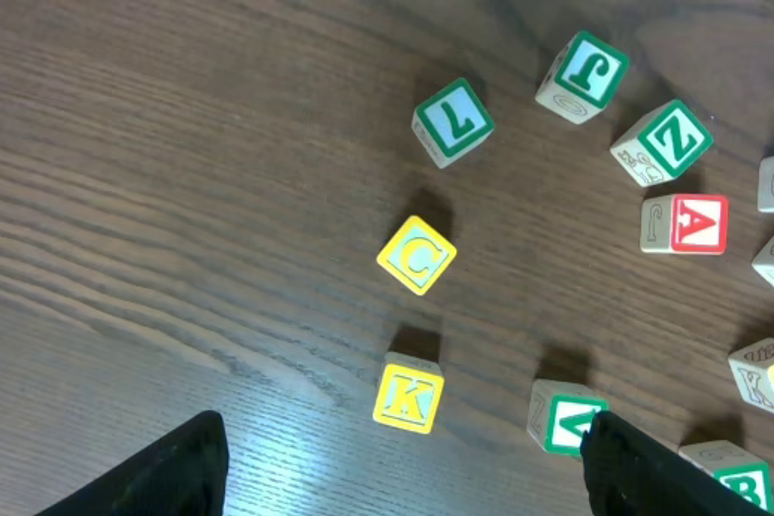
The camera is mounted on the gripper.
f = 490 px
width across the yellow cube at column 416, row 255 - 3.0 centimeters
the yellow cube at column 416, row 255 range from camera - 24.0 centimeters
